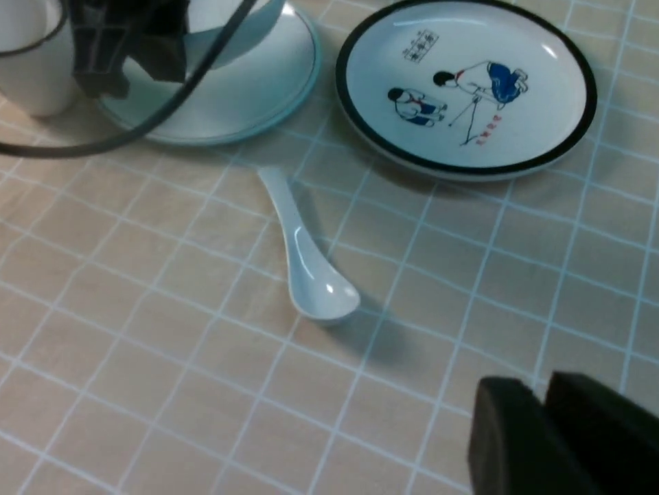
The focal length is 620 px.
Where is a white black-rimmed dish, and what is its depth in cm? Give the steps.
Location: (466, 81)
Edges: (337, 90), (596, 90)
Span in pixels = 596 - 337 = 259 px
True span ~ 19.2 cm
Distance from the camera = focal length * true span / span in pixels = 620 * 19.2 / 259 = 46.0 cm
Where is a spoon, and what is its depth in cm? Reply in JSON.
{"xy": [325, 298], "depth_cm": 40.1}
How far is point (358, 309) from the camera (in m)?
0.399
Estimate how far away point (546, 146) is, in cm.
45.1
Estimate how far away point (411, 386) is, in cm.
37.2
